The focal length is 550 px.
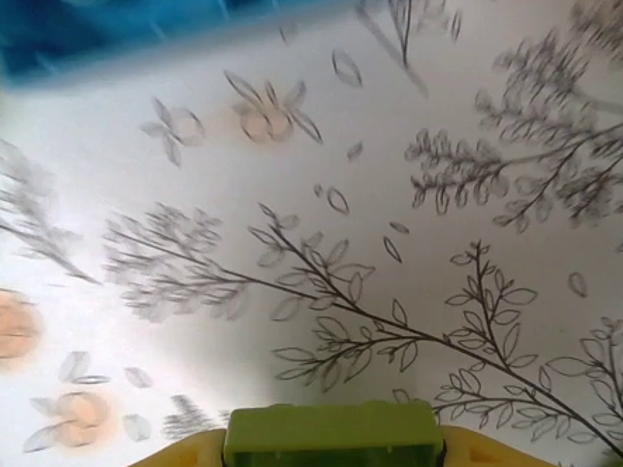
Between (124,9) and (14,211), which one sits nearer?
(124,9)

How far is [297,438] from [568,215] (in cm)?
6.6

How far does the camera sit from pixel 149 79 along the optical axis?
9.9 centimetres

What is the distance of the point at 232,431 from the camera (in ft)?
0.264

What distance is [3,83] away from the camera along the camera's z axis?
0.076 meters

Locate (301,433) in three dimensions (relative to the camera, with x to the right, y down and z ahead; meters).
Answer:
(-0.001, 0.029, 0.078)

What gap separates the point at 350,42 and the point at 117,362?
7.8 centimetres

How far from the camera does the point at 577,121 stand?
0.323 feet

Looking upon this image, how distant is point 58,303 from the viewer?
4.33 inches

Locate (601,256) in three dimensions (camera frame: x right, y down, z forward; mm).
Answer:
(56, 4, 105)

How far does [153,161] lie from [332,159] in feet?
0.108

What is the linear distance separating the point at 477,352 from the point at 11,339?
0.313ft

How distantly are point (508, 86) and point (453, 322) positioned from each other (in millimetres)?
46

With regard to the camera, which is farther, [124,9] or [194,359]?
[194,359]

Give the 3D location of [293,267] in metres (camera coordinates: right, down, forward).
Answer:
(-0.003, 0.007, 0.107)

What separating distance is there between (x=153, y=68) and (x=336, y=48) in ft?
0.106

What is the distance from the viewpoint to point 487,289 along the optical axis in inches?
4.22

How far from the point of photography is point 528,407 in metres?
0.114

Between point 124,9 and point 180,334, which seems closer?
point 124,9

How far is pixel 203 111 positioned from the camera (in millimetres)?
100

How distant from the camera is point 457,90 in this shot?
0.098 metres
